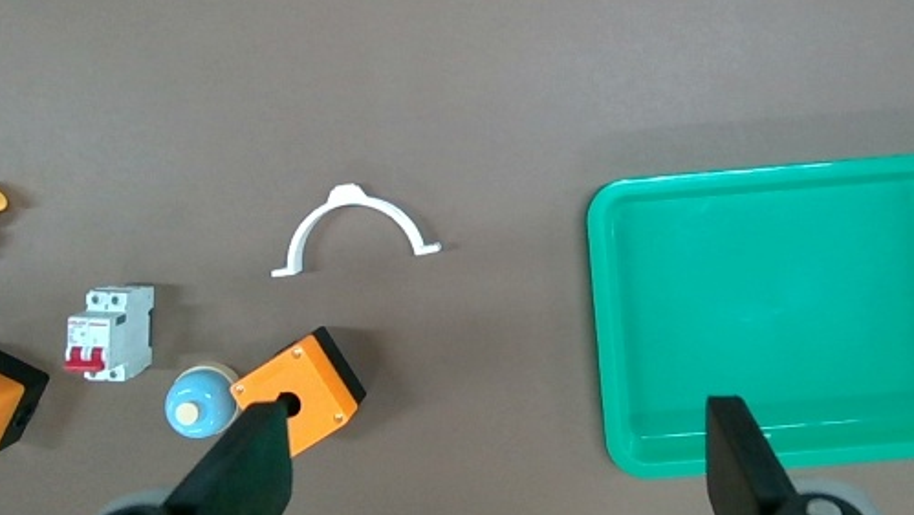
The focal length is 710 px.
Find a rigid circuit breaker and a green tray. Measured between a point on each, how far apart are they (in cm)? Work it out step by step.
Rigid circuit breaker: pixel (107, 350), depth ~ 58.4 cm
Green tray: pixel (806, 288), depth ~ 63.7 cm
Offset across the image ~ 60.2 cm
Depth offset = 63.7 - 58.4 = 5.3 cm
Straight-line distance = sqrt(offset across the image**2 + depth offset**2) = sqrt(60.2**2 + 5.3**2) = 60.4 cm
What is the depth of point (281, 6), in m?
0.644
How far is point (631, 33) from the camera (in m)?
0.638
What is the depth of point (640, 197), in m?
0.625
